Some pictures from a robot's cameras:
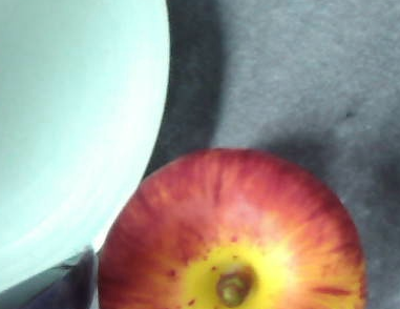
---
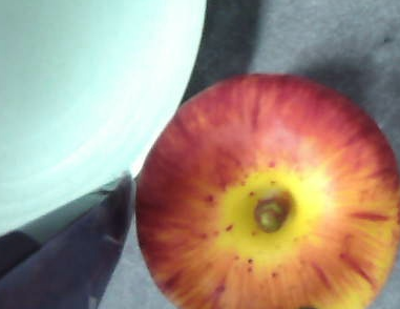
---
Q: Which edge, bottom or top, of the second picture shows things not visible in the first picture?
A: Bottom
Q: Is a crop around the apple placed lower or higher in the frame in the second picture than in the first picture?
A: Higher
